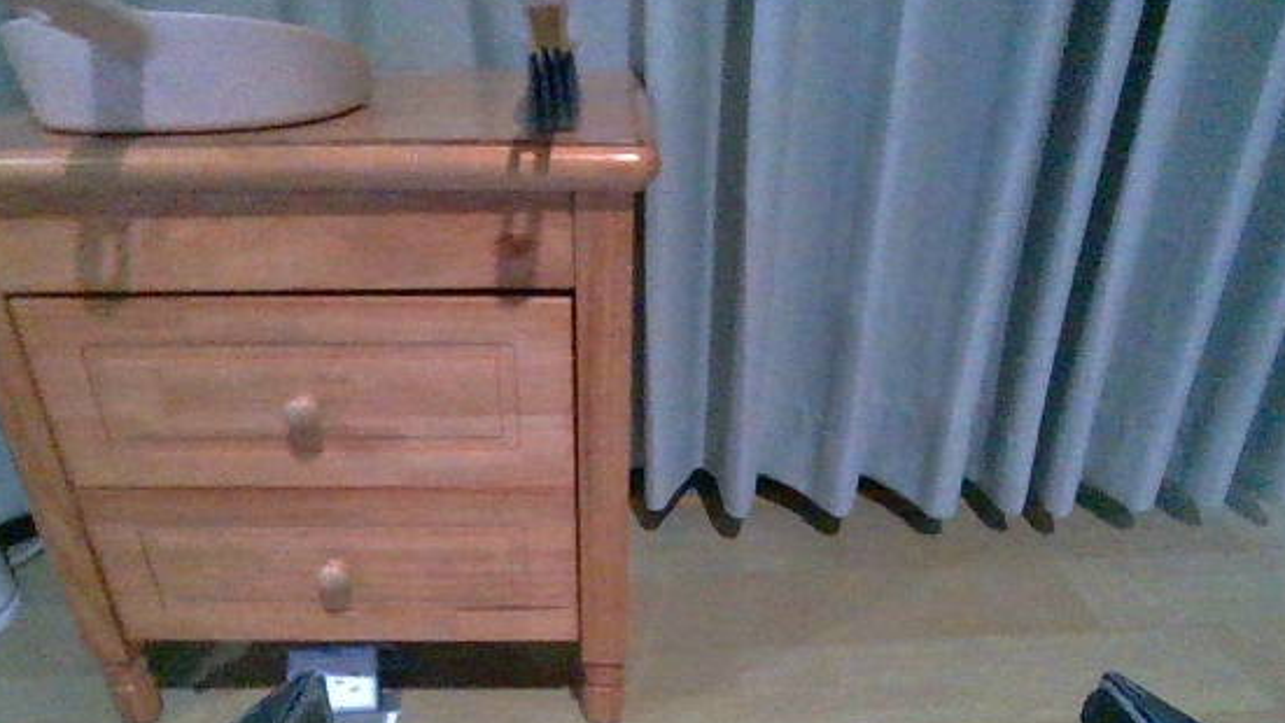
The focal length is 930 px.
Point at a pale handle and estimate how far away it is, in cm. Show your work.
Position in the image: (302, 413)
Edge pixels: (299, 398), (310, 455)
Size in pixels = √((310 - 299)² + (455 - 398)²) = 58 px
Physical size ≈ 4.3 cm
Distance from the camera = focal length × physical size / size in pixels = 930 × 4.3 / 58 = 68.9 cm
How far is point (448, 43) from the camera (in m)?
0.840
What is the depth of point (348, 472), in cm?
68.9
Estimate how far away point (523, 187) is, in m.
0.569
